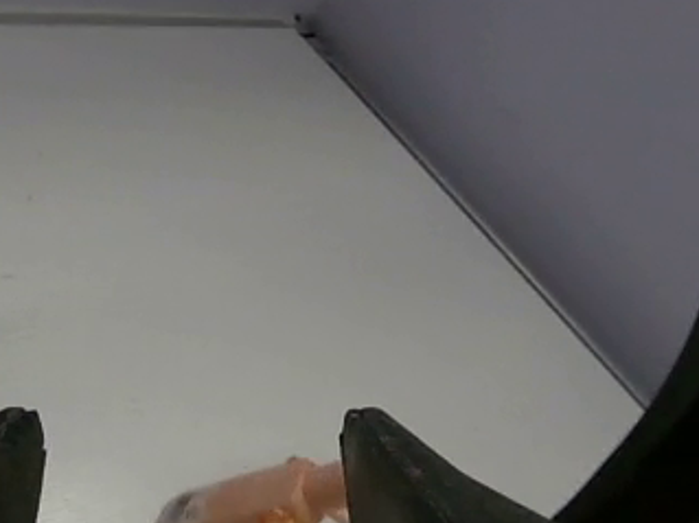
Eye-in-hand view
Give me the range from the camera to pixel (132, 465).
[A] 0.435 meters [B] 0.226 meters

A

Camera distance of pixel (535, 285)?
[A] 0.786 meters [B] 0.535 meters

A

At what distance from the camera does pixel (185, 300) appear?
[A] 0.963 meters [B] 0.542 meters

B

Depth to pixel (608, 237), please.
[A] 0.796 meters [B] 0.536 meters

A

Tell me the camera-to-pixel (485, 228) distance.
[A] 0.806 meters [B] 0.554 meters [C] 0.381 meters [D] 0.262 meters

A

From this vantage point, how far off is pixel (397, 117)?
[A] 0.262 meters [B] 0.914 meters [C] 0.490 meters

B

